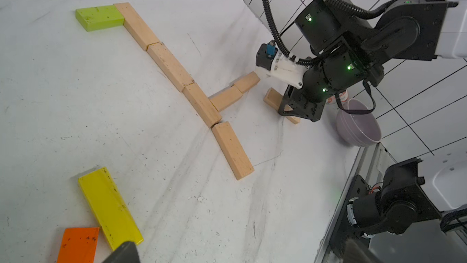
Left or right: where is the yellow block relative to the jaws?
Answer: left
